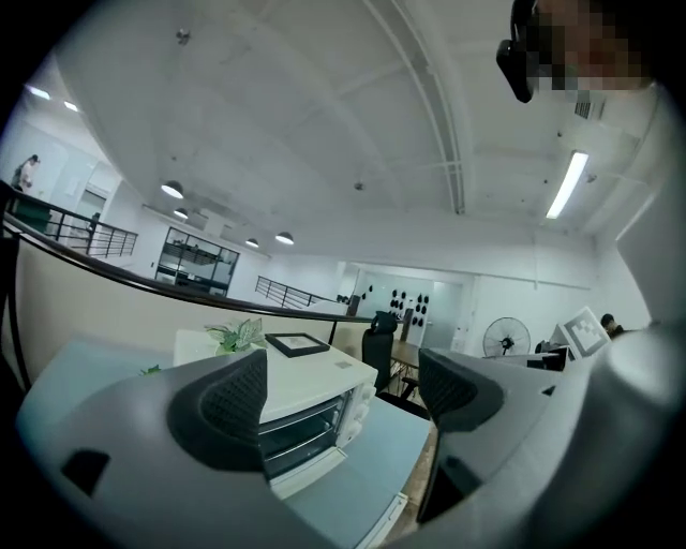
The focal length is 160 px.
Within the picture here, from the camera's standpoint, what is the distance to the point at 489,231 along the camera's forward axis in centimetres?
247.7

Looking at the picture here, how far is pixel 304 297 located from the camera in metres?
5.089

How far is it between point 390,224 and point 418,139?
79.53 inches

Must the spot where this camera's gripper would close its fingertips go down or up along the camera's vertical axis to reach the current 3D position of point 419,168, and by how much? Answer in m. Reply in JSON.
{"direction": "up", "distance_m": 1.844}

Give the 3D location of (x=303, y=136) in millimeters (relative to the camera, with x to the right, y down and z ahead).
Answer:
(-722, -2346, 2279)

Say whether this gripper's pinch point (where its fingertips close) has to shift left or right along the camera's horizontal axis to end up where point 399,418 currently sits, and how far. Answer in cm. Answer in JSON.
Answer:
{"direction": "right", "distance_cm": 21.7}

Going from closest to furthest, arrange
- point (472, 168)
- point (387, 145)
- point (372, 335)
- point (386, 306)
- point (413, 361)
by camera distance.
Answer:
point (372, 335), point (413, 361), point (472, 168), point (387, 145), point (386, 306)

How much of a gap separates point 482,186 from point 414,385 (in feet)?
10.312

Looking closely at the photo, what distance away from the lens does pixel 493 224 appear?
2.444 meters

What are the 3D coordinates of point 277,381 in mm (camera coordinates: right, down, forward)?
(-116, 185, 232)

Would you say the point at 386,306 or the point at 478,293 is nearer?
the point at 478,293

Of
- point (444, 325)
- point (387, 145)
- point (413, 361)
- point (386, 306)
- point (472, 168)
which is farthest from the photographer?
point (386, 306)

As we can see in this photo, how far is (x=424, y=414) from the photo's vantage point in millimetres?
933

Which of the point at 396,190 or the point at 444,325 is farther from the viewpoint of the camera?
the point at 444,325

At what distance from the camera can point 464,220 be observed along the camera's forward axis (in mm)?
2795

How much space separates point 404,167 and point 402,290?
3688 mm

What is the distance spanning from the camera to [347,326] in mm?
1350

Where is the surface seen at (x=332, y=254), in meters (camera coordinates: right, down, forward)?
(-0.354, -0.483, 4.461)

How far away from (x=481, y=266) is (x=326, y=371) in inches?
130.83

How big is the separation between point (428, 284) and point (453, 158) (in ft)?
12.036

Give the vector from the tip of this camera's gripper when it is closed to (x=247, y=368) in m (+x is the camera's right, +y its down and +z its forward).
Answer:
(-0.050, -0.012, -0.053)

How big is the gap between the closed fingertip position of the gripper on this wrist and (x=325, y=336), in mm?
1137

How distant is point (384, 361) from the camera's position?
118.9 cm

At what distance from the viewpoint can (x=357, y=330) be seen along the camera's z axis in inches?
57.84

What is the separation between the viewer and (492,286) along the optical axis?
231.7 cm

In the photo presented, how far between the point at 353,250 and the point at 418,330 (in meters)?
3.072

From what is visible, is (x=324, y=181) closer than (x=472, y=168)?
No
